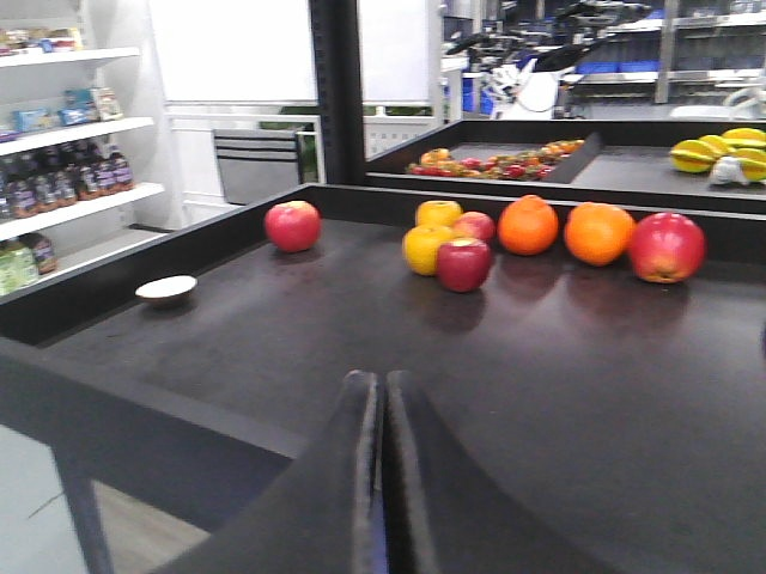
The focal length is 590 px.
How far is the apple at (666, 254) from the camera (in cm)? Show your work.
Physical size ≈ 9.8 cm
Endpoints: (666, 212), (666, 282)
Apparent size = 282 − 212 = 70 px
Depth = focal length × physical size ÷ apparent size = 590 × 9.8 ÷ 70 = 82.6 cm
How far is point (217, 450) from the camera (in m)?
0.488
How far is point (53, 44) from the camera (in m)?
2.386
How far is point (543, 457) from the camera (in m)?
0.515
